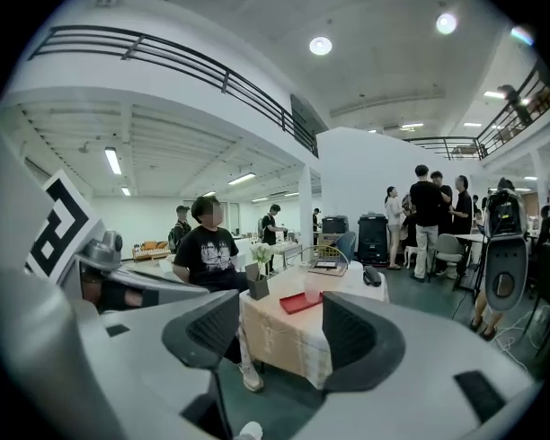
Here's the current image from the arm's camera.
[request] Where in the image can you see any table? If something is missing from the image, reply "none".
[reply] 282,335
